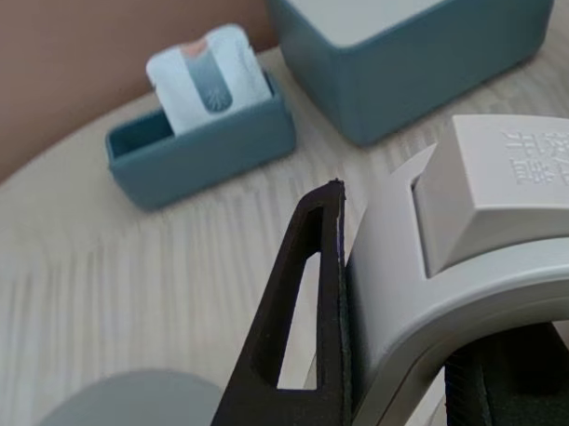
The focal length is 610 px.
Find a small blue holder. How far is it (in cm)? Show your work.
Pixel: (198, 139)
Opposite edges: (114, 177), (287, 105)
Size in pixels = sqrt((287 - 114)^2 + (177 - 105)^2) = 187 px
True size: about 11.9 cm
Depth = focal length * true size / size in pixels = 610 * 11.9 / 187 = 38.8 cm
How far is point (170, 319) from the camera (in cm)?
36.7
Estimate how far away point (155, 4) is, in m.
0.436
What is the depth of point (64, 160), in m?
0.453
